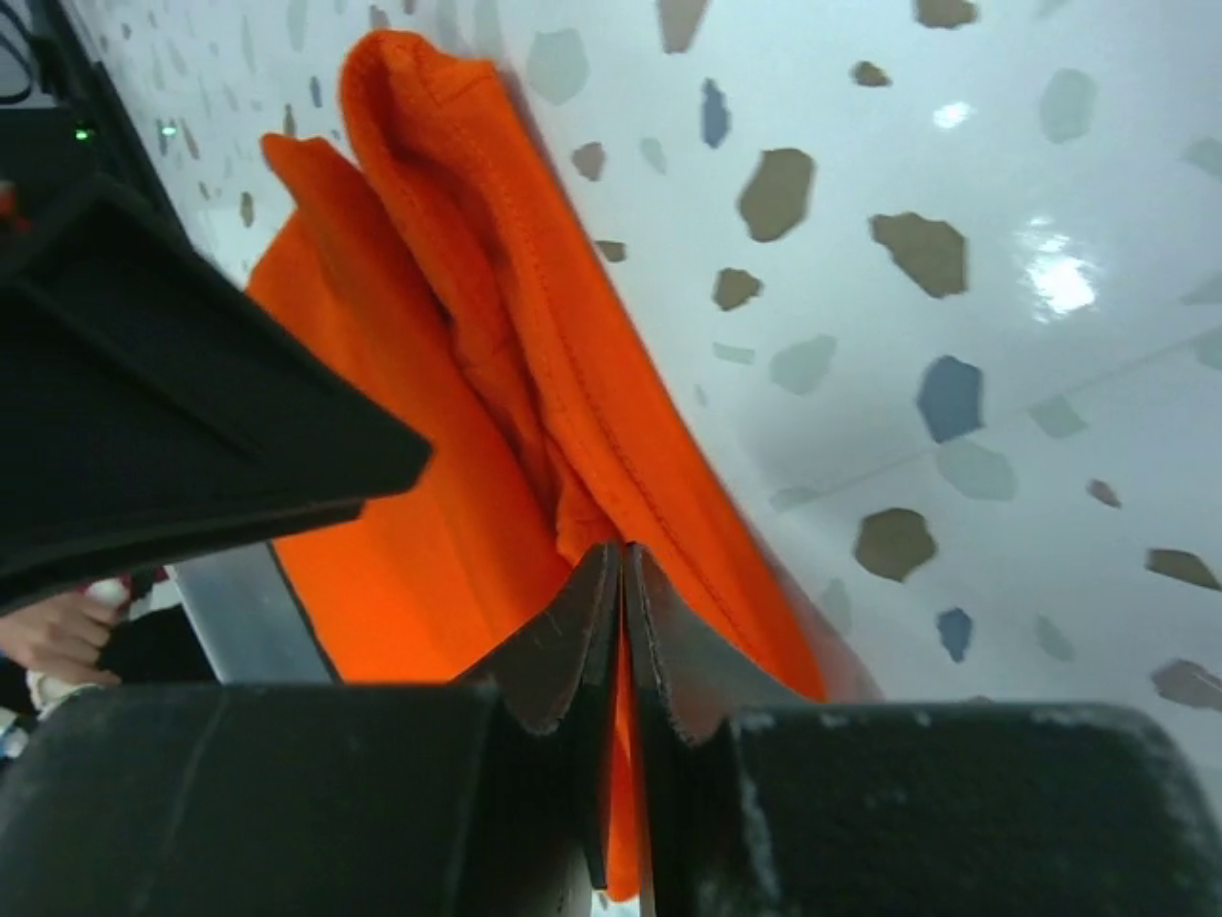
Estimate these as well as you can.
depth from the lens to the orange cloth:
191 mm
